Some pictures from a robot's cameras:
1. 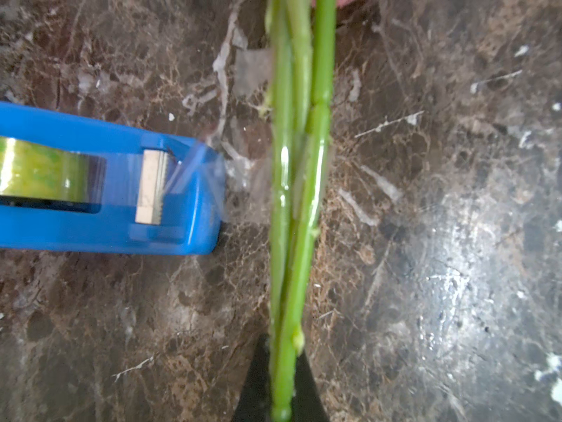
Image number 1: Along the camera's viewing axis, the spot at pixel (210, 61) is 132 mm out.
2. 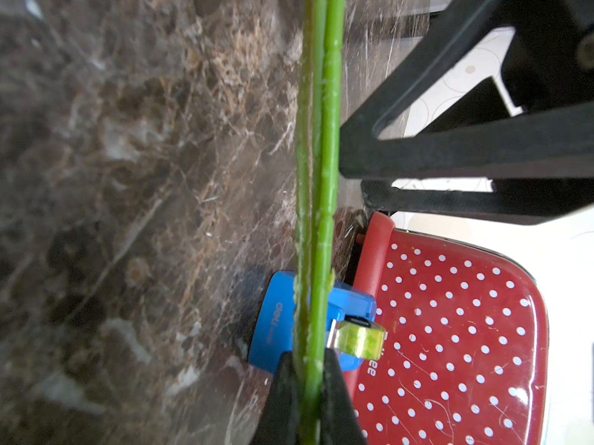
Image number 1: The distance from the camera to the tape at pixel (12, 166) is 78 mm.
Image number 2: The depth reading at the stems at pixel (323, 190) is 75 mm.
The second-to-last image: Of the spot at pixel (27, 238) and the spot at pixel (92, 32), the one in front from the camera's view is the spot at pixel (27, 238).
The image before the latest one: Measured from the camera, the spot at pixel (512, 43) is 115 mm away.
